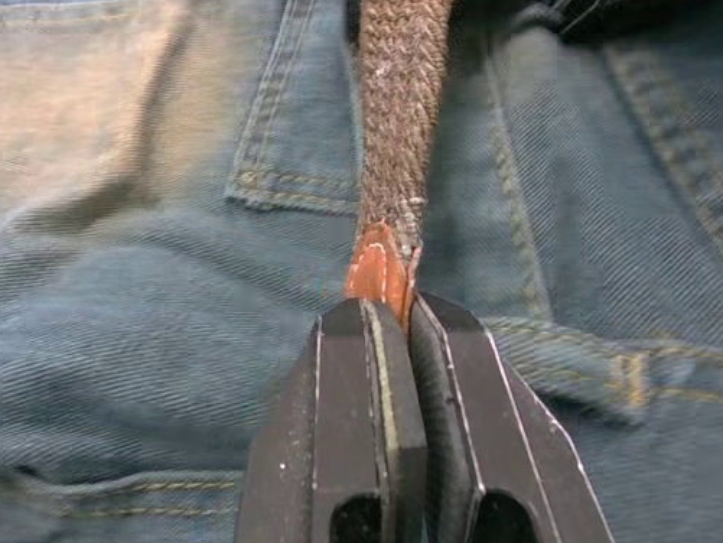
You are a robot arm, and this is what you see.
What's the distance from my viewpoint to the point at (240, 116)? about 17.8 centimetres
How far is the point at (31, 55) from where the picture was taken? about 21.0 centimetres
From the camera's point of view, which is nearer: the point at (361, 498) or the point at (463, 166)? the point at (361, 498)
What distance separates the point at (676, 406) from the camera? about 10.2 centimetres
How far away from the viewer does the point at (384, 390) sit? about 6.8 centimetres
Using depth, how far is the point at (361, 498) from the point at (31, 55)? about 22.0 centimetres
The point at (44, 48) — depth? about 21.0 centimetres
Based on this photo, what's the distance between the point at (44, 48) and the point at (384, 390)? about 20.9 centimetres
